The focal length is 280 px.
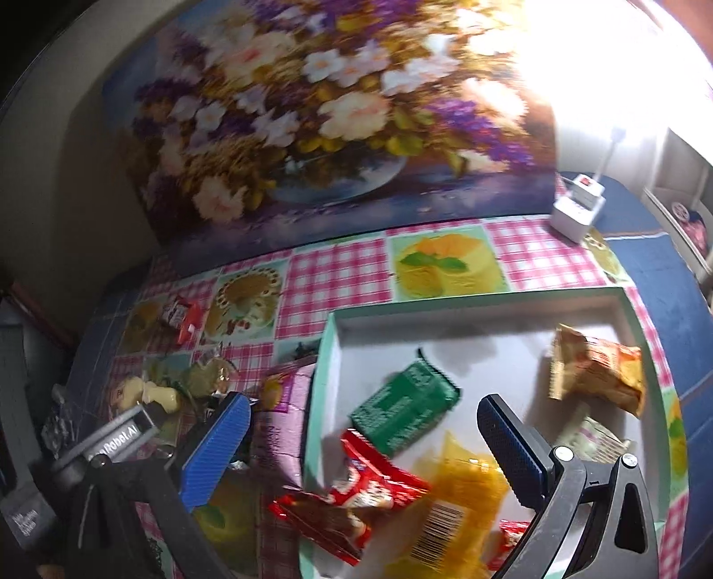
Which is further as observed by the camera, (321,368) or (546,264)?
(546,264)

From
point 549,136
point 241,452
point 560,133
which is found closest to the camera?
point 241,452

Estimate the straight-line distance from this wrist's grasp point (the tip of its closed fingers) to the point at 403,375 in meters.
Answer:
0.07

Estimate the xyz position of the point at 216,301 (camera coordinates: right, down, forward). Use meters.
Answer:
(-0.195, -0.017, 0.332)

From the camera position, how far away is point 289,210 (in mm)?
315

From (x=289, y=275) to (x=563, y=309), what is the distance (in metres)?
0.30

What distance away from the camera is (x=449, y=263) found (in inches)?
10.79

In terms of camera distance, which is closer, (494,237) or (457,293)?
(457,293)

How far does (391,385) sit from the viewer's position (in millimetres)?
190

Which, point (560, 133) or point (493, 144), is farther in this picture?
point (560, 133)

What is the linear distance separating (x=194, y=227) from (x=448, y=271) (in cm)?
34.7

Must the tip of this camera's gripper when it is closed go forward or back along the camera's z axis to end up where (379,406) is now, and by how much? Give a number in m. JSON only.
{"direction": "forward", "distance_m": 0.054}

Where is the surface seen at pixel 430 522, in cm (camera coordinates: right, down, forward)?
(4.0, 12.1, 12.2)

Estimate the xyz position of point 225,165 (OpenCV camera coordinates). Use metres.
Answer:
(-0.169, -0.184, 0.273)

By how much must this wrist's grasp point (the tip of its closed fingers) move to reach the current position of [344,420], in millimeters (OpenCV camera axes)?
(-15, 49, 79)

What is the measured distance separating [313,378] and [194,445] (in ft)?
0.47

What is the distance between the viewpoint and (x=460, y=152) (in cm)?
25.1

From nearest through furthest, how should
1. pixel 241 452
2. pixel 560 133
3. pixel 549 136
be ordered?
pixel 241 452 < pixel 549 136 < pixel 560 133

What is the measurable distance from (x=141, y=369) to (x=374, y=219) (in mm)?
395

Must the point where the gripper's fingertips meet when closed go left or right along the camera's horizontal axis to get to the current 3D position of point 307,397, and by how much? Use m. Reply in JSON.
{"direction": "left", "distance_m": 0.042}

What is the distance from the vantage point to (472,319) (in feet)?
0.74

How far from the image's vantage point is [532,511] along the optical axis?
0.13 m

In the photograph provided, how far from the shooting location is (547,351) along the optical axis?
19.4 centimetres

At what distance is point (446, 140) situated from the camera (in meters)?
0.25

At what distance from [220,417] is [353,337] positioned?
0.17m

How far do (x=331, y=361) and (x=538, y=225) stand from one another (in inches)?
11.41

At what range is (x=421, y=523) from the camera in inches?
5.01
